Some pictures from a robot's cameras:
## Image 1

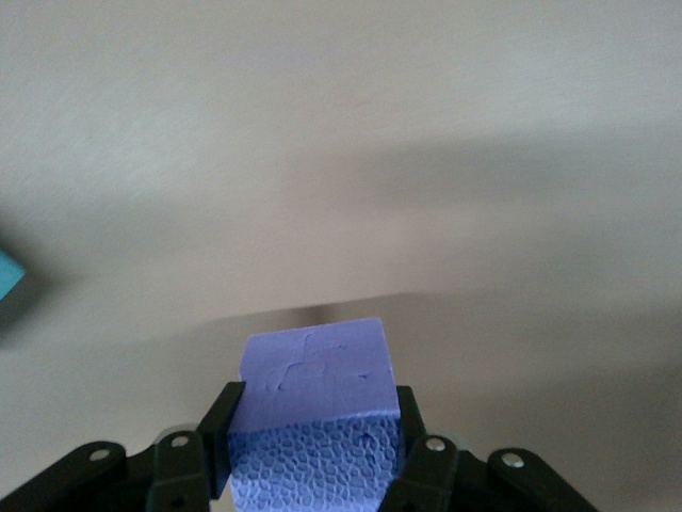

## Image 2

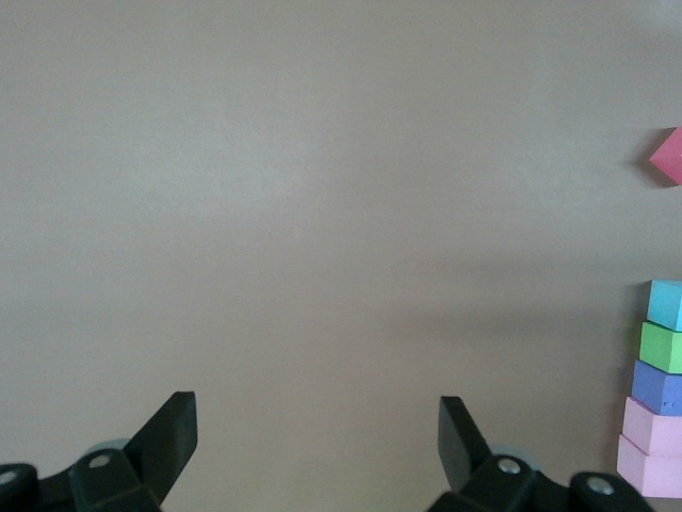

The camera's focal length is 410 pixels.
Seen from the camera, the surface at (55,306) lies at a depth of 25.6 in.
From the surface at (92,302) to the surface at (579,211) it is 29.9 in.
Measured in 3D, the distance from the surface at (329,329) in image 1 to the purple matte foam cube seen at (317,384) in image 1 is 1.5 in.
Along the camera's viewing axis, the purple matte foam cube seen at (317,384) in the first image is 5.6 in out.
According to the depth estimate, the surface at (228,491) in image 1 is 10.0 in from the camera.
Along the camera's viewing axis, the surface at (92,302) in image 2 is 25.5 in out.
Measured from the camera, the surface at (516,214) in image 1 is 8.7 in away.
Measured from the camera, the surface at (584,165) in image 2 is 23.5 in away.
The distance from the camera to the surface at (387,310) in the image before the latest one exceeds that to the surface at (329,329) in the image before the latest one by 2.2 in.
